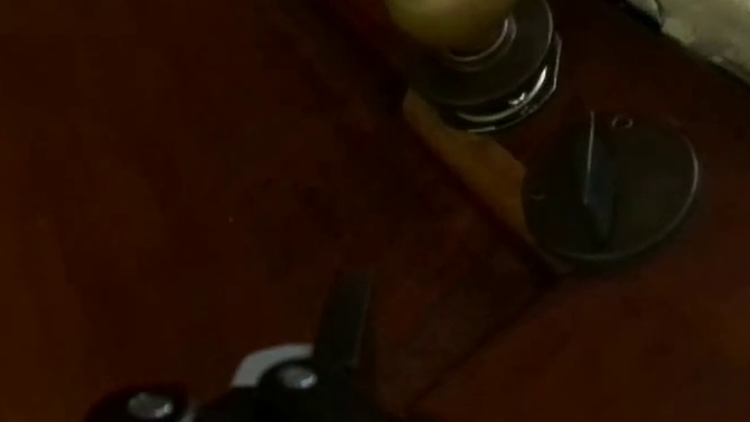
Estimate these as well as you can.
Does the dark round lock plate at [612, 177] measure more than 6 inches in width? No.
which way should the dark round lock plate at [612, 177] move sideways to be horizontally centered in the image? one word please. Left.
